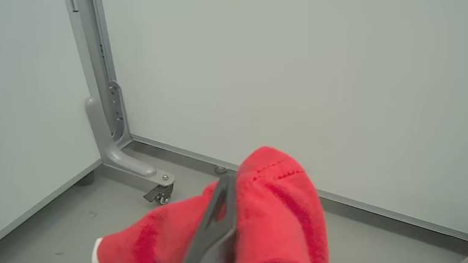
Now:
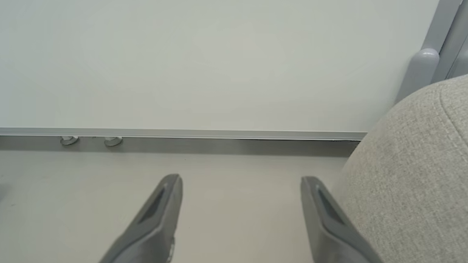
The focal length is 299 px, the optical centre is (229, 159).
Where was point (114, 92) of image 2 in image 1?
[278, 150]
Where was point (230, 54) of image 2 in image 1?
[378, 148]
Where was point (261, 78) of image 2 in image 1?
[396, 170]
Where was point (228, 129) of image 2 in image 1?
[354, 198]
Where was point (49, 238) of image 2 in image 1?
hidden
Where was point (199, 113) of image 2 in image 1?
[336, 181]
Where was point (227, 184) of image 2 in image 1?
[341, 241]
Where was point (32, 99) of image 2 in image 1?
[217, 138]
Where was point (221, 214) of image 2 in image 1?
out of view
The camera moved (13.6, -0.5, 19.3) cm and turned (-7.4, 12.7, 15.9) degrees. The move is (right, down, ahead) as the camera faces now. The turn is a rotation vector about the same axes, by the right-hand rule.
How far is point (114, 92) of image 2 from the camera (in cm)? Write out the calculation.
Same point in image 1: (278, 150)
Lens distortion: small
Without the rotation = (278, 150) rotated by (7.4, -12.7, -15.9) degrees = (203, 108)
Disparity in x = 203 - 114 = 89 px
Pixels from centre = 203 - 229 = -26 px
Depth = (focal length * move right - pixels from centre * move ahead) / disparity = (299 * 13.6 - (-26) * 19.3) / 89 = (4066.4 - (-501.8)) / 89 = 4568.2 / 89 = 51.3 cm
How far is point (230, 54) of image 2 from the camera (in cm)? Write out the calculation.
Same point in image 1: (378, 148)
Lens distortion: small
Without the rotation = (378, 148) rotated by (7.4, -12.7, -15.9) degrees = (292, 82)
Disparity in x = 292 - 230 = 62 px
Pixels from centre = 292 - 229 = 63 px
Depth = (focal length * move right - pixels from centre * move ahead) / disparity = (299 * 13.6 - 63 * 19.3) / 62 = (4066.4 - 1215.9) / 62 = 2850.5 / 62 = 46.0 cm
